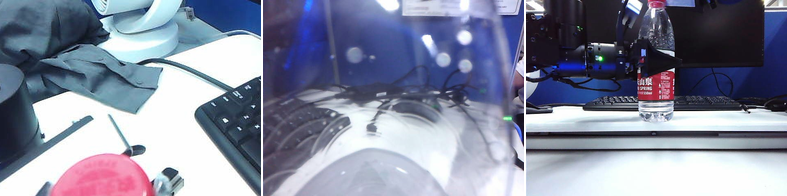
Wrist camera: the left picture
the crumpled grey cloth at pixel (38, 39) forward distance from tips along the gripper's axis: 38.7cm
the crumpled grey cloth at pixel (38, 39) L-R distance from jaws: 15.1cm to the left
the red cap at pixel (101, 194) distance (gripper tips): 1.1cm
